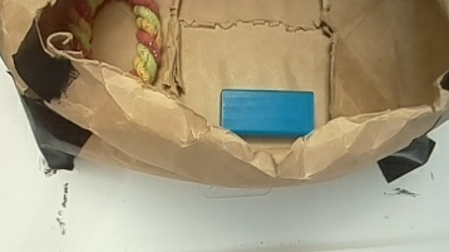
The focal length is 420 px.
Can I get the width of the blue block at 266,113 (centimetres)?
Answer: Roughly 3.2 cm.
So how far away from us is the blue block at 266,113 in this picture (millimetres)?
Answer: Roughly 278 mm.
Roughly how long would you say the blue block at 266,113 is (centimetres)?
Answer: Roughly 6.3 cm.
